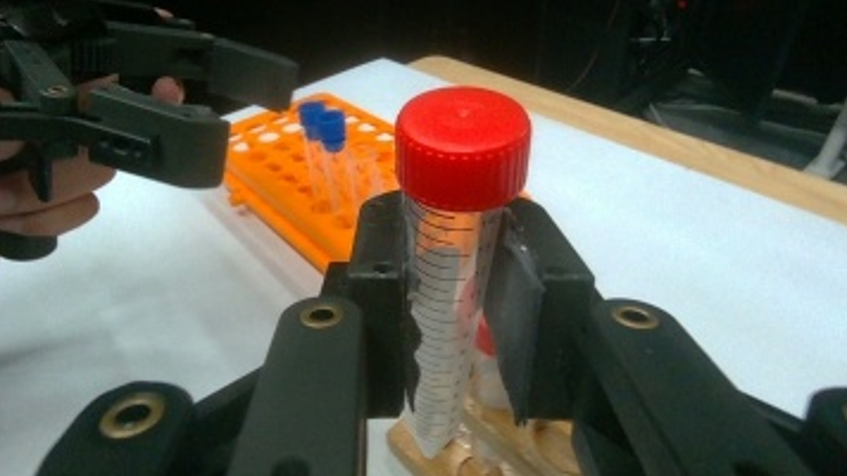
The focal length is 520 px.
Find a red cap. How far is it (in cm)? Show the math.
Position in the image: (462, 146)
Opposite edges: (396, 148), (529, 148)
Size in pixels = 529 - 396 = 133 px
Actual size ~ 1.7 cm
Depth = focal length * actual size / size in pixels = 520 * 1.7 / 133 = 6.6 cm
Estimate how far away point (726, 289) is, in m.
0.325
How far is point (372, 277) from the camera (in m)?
0.069
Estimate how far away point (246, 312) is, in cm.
32.8
